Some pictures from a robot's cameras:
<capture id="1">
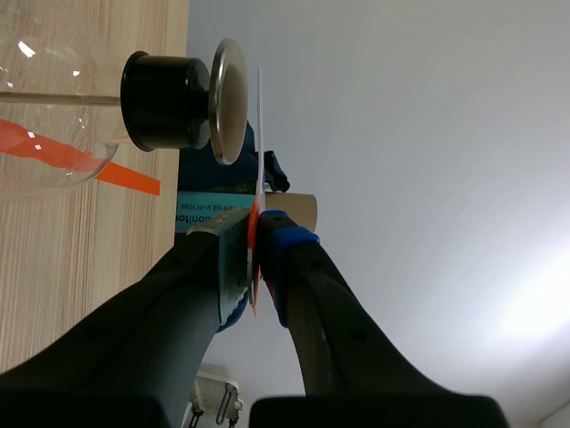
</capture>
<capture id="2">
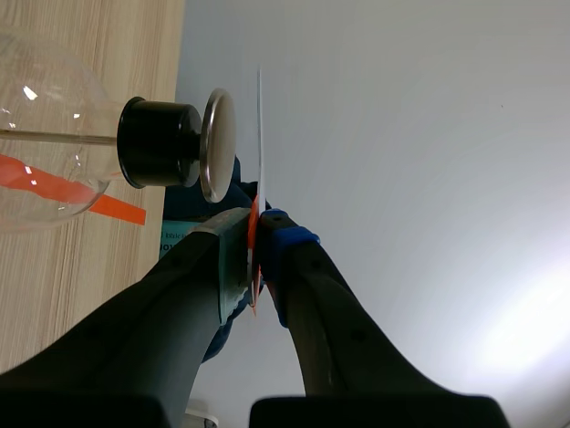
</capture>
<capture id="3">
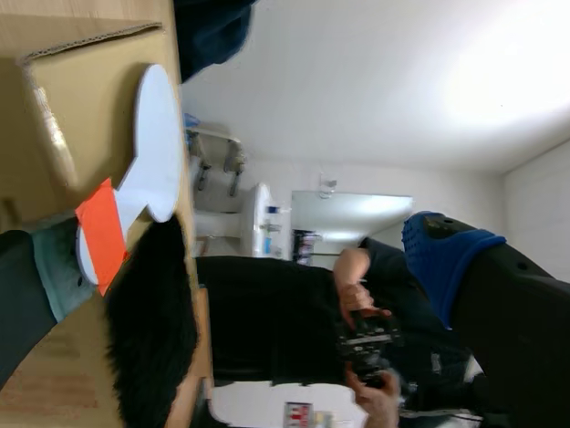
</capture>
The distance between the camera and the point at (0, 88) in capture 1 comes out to twenty-one centimetres.
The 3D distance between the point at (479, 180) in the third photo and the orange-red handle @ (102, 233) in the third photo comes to two hundred seventy-seven centimetres.
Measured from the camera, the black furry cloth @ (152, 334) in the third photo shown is sixteen centimetres away.
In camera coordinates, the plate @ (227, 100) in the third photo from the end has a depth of thirteen centimetres.
